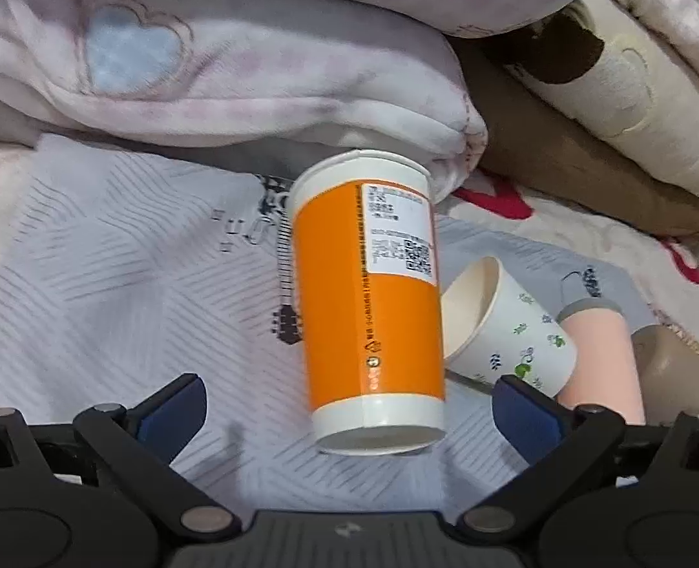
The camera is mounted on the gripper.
quick q: pixel (451, 91) farther from cam than pixel (124, 395)? -> yep
How far do you reckon pixel (77, 273) is from pixel (139, 245) (centimetres)? -> 3.9
For my depth test, please say which of pixel (139, 245) and pixel (329, 503) is the farther object. -> pixel (139, 245)
